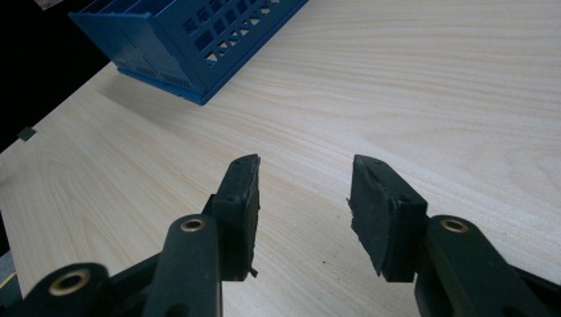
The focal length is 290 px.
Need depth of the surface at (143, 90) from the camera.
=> 371 mm
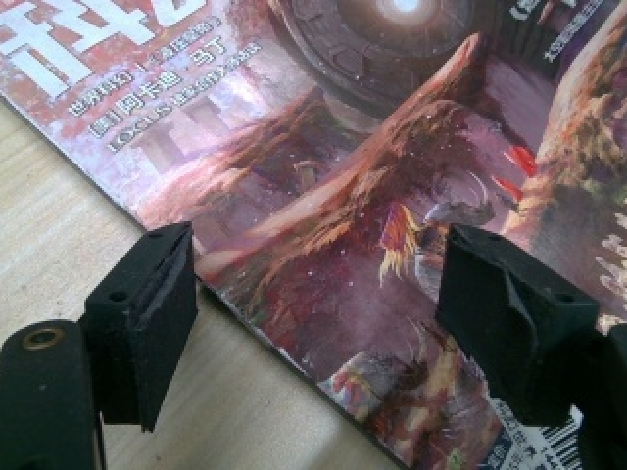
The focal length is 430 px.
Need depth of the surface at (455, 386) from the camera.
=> 100 mm
